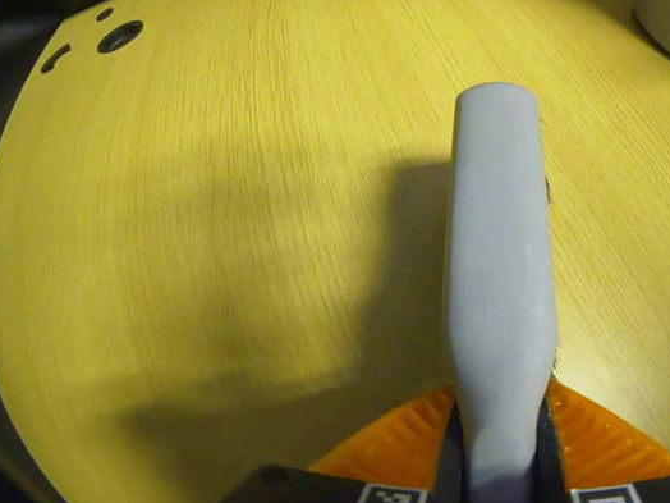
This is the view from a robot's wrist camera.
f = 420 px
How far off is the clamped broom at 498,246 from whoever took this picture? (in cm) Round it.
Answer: The camera is 11 centimetres from the clamped broom at 498,246.
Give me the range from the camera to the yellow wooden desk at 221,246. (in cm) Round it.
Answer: It's about 22 centimetres away.
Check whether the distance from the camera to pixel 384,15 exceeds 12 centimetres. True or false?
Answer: True.
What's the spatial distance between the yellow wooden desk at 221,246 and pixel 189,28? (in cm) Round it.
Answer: I'd say 23 centimetres.
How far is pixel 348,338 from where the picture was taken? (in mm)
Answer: Roughly 196 millimetres.
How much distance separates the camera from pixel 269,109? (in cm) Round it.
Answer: The camera is 25 centimetres from pixel 269,109.
